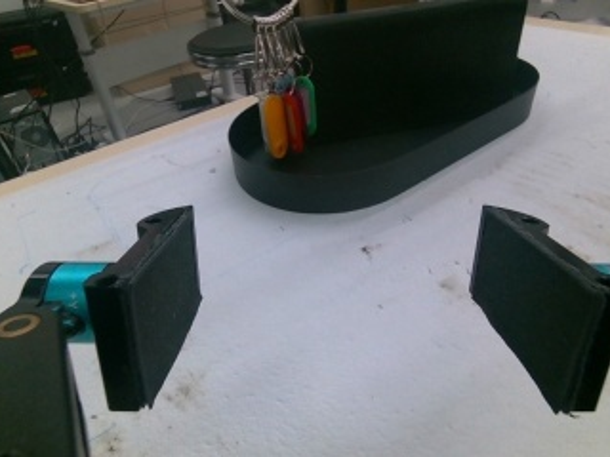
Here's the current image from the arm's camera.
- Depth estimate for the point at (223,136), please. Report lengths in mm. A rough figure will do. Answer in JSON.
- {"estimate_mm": 390}
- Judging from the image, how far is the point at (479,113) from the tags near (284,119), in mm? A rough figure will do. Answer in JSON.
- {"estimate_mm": 178}
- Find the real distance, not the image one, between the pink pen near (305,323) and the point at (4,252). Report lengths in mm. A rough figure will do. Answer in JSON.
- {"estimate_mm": null}
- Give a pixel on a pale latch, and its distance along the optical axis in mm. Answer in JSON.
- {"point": null, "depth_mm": null}
